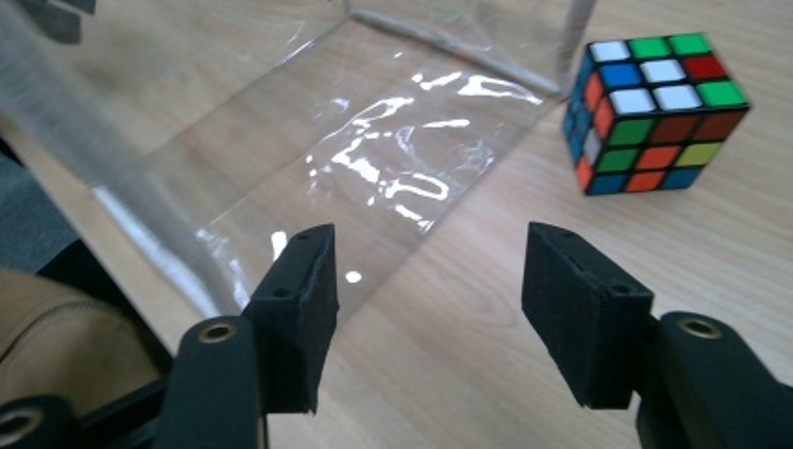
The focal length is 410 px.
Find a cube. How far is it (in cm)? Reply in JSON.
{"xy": [659, 103], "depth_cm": 17.9}
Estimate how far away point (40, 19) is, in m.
0.277
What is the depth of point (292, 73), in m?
0.315
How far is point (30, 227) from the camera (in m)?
1.070
